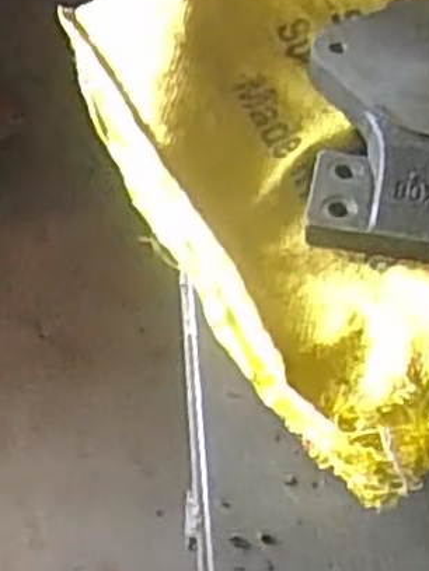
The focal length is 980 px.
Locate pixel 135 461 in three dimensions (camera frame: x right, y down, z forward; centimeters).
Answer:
(-9.9, 22.1, 121.7)

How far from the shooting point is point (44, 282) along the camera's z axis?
1.31 metres

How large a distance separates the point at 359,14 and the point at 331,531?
33.3 centimetres

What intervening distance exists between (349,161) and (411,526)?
218 mm

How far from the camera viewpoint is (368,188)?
570mm

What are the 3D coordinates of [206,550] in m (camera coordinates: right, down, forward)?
(-0.004, 0.140, 0.509)

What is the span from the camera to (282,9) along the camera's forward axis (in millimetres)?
643

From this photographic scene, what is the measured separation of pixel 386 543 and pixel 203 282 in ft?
0.57

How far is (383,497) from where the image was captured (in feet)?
1.51

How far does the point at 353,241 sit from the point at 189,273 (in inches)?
3.75

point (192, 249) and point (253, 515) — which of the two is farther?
point (192, 249)

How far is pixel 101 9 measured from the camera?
2.128ft

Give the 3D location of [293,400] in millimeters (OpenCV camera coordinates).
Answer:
(41, 59, 497)

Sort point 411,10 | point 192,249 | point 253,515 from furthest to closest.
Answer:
point 411,10, point 192,249, point 253,515

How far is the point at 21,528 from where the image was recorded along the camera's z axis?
120.7 cm

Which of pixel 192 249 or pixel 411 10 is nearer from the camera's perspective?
pixel 192 249

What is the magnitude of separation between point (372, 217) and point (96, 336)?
2.565ft

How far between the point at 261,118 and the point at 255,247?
8.9 centimetres

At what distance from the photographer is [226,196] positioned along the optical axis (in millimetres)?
589

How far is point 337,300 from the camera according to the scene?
545mm

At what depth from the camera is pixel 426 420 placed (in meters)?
0.50

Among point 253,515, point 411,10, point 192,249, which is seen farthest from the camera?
point 411,10
